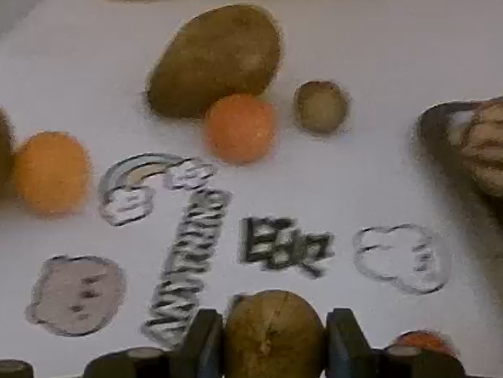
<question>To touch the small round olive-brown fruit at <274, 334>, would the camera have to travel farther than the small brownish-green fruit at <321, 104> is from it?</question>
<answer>no</answer>
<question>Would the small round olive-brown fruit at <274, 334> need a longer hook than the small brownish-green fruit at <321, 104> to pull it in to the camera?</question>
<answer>no</answer>
